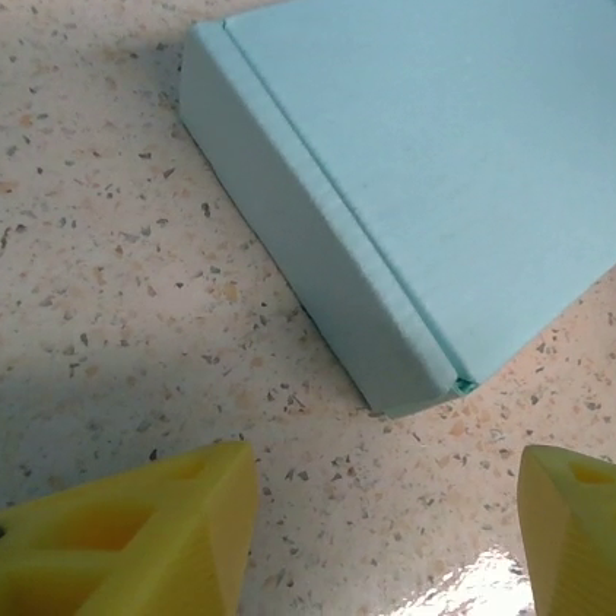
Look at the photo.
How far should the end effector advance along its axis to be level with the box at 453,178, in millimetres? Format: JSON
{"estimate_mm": 68}
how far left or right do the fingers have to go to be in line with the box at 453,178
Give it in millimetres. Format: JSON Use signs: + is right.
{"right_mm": 16}
